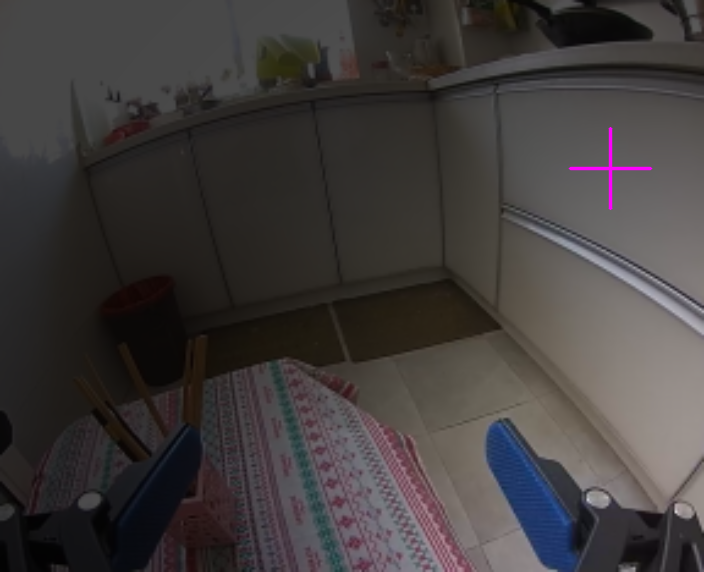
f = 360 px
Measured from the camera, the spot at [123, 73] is 1224 mm away.
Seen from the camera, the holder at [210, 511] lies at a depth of 268 mm.
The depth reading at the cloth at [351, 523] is 320 mm.
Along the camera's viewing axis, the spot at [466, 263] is 1165 mm out.
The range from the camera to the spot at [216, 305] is 1246 mm.
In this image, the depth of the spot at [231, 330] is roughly 1262 mm.
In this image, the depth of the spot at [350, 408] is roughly 495 mm.
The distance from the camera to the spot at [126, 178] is 988 mm.
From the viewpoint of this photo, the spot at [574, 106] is 510 mm away.
